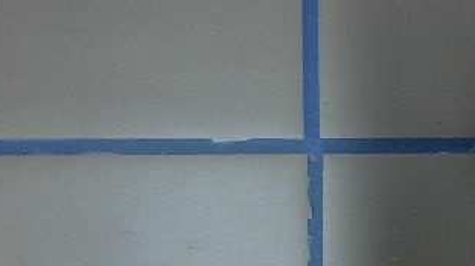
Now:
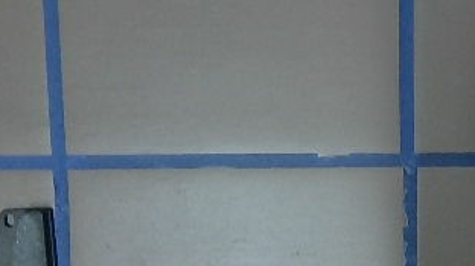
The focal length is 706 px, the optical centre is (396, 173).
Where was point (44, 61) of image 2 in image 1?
out of view
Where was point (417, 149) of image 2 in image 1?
[323, 134]
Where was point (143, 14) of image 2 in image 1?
out of view
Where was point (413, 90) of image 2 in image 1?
[317, 68]
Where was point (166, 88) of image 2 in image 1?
[41, 64]
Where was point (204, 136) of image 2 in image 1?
[85, 117]
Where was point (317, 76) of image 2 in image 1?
[210, 52]
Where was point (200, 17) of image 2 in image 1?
out of view
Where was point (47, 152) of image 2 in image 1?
out of view
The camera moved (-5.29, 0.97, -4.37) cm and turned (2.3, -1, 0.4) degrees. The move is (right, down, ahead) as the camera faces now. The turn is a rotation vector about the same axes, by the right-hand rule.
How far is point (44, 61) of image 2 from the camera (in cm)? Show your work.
Match in image 1: out of view, so can't triangulate
Depth by eye ≈ 47.8 cm
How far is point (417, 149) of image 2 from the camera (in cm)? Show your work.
Match in image 1: (323, 134)
Lens distortion: small
With the camera's turn undone = (323, 134) rotated by (-2.3, 1, -0.4) degrees = (335, 163)
Disparity in x = 335 - 417 = -82 px
Pixels from centre = 335 - 396 = -61 px
Depth = (focal length * move right - pixels from centre * move ahead) / disparity = (706 * (-5.29) - (-61) * (-4.37)) / (-82) = (-3734.74 - 266.57) / (-82) = -4001.31 / (-82) = 48.8 cm
